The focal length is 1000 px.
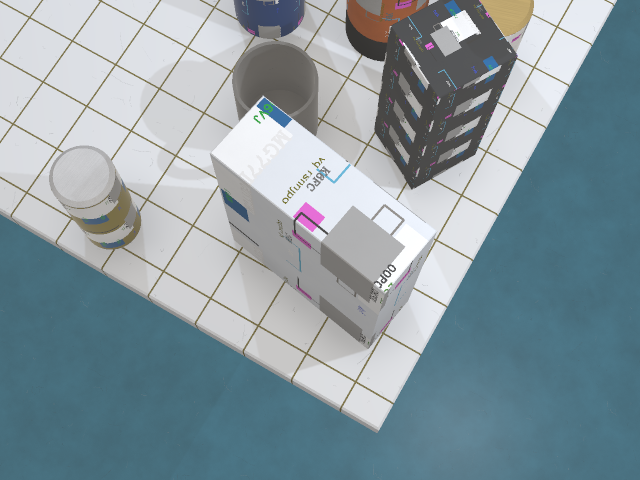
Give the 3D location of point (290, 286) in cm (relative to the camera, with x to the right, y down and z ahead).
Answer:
(-2.7, 4.2, 91.3)

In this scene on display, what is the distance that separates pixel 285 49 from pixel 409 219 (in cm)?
25.5

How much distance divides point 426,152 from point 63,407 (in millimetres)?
969

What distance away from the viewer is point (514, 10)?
0.855m

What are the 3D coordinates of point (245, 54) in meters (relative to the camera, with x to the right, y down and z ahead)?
(-0.064, -0.161, 0.868)

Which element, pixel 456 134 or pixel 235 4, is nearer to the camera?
pixel 456 134

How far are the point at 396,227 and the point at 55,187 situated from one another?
0.284 meters

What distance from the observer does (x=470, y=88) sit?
0.757 metres

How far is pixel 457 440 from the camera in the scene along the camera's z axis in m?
1.595

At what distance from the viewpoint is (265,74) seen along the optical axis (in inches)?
36.40

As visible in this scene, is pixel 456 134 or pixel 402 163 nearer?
pixel 456 134

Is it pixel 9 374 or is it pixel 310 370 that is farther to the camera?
pixel 9 374

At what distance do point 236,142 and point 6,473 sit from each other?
1062mm

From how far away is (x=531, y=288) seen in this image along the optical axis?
1664 mm

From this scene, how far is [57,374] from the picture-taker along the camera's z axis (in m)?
1.620

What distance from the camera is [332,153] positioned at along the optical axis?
0.709 m

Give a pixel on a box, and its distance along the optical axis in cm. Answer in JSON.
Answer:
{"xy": [440, 86], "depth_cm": 74.0}

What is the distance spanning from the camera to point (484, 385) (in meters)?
1.619
